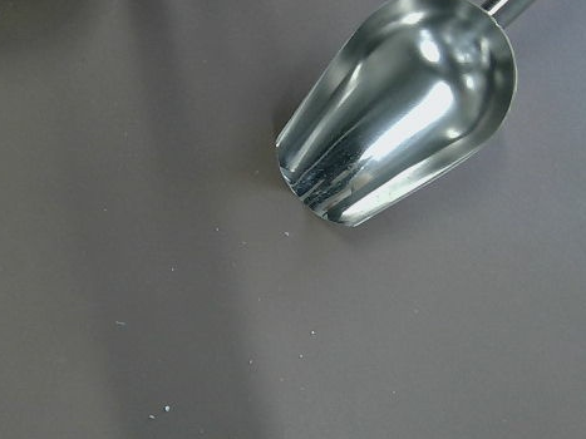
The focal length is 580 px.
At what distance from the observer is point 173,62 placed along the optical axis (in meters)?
0.36

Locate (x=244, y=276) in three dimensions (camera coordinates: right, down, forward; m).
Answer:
(-0.030, 0.035, 0.363)

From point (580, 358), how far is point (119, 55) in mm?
341

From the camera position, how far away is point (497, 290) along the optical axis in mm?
358

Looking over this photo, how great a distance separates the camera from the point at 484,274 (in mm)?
358

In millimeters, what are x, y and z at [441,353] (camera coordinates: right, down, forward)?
(91, 82, 360)

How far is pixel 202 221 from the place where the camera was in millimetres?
363

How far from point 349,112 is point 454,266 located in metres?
0.12

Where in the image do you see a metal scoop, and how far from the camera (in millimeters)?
[402,109], 335 millimeters

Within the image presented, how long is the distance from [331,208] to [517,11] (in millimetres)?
151

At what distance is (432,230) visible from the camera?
359mm

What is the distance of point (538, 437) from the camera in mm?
360

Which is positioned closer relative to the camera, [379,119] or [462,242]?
[379,119]

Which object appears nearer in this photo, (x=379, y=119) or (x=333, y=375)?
(x=379, y=119)

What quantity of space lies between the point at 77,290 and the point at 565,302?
30.2cm

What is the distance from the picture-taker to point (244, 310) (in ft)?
1.19

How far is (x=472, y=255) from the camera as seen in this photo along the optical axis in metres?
0.36
